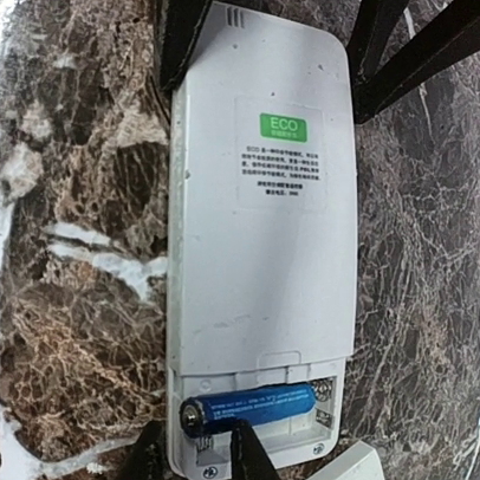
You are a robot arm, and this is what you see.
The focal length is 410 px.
Input: Up or down from the gripper's aim in the wrist cam: how far to the blue battery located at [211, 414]?
Output: According to the wrist camera, the blue battery sits relative to the claw's center line at 1 cm up.
